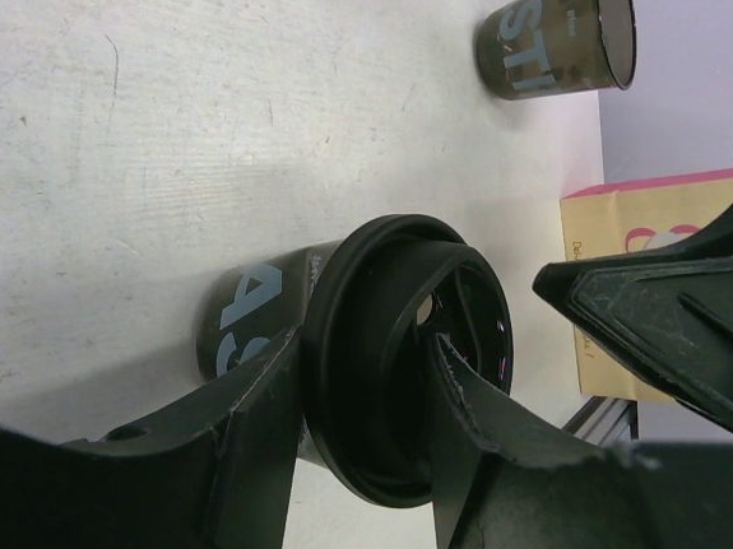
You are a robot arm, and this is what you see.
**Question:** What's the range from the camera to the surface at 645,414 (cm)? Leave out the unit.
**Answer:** 66.8

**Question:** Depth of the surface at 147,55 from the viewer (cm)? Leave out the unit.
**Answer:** 19.0

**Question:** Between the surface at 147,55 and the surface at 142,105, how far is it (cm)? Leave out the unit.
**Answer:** 1.9

